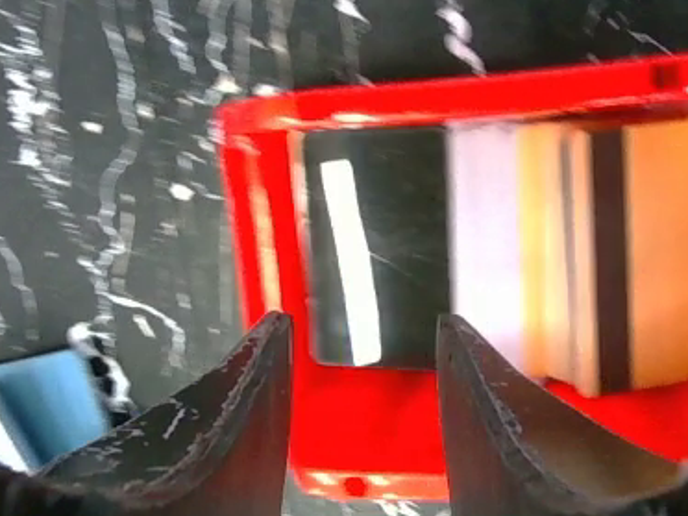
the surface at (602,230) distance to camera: 22.3 centimeters
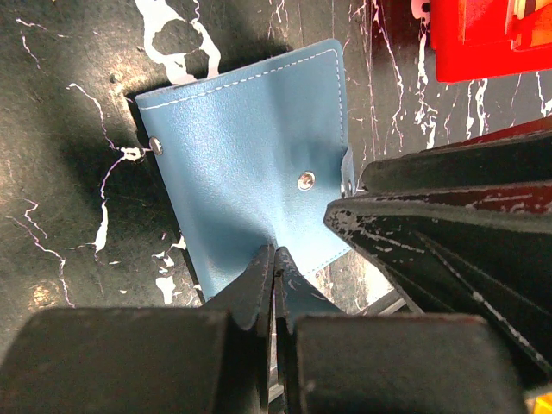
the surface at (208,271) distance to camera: 13.8 centimeters
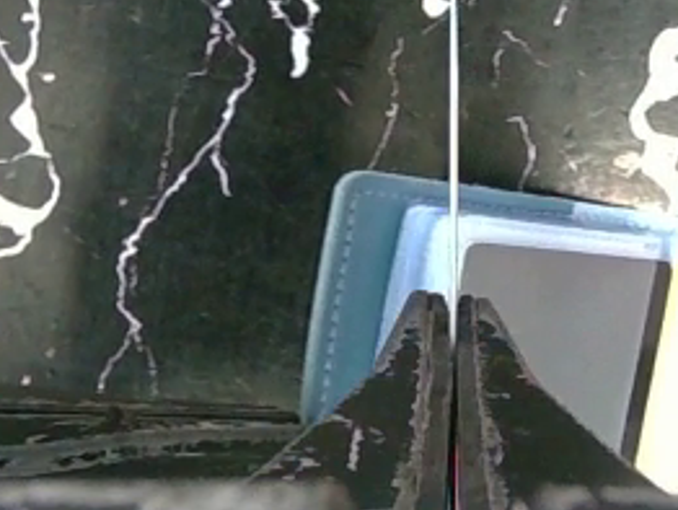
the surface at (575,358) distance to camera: 21.3 centimeters
